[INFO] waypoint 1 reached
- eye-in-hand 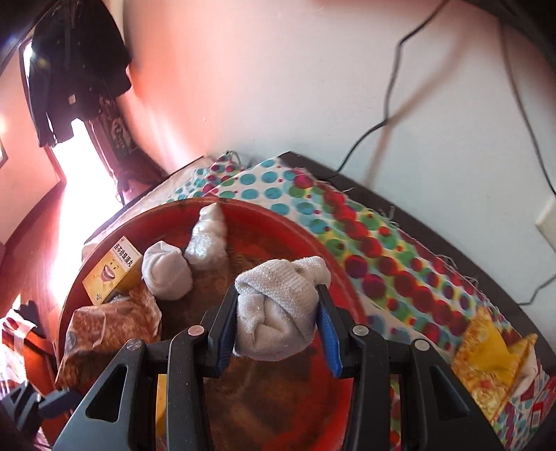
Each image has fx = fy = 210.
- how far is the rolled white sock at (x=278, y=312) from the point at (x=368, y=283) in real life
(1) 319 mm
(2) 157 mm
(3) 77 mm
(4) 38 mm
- (2)
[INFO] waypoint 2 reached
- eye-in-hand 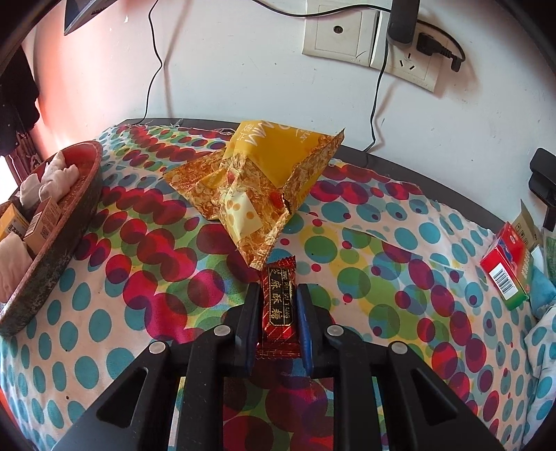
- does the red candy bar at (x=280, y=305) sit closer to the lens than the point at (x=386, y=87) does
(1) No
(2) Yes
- (2)
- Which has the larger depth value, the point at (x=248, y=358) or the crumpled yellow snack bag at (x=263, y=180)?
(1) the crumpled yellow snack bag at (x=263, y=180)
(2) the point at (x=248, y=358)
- (1)
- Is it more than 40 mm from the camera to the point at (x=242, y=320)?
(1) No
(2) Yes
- (2)
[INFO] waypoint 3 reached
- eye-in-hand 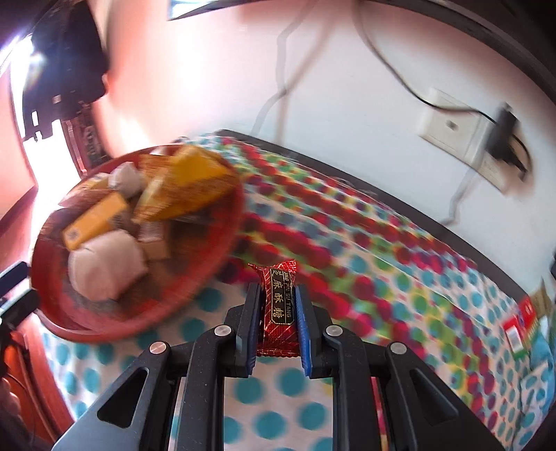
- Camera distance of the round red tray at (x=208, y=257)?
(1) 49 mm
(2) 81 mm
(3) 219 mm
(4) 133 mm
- (3)
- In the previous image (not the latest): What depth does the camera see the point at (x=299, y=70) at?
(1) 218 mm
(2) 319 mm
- (1)
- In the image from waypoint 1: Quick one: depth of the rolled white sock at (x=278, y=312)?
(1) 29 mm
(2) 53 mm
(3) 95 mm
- (3)
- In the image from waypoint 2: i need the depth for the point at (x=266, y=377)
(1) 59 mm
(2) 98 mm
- (2)
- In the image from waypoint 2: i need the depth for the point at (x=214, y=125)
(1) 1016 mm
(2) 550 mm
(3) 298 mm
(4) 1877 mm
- (3)
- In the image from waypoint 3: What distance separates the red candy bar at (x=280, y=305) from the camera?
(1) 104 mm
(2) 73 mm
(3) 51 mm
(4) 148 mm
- (1)
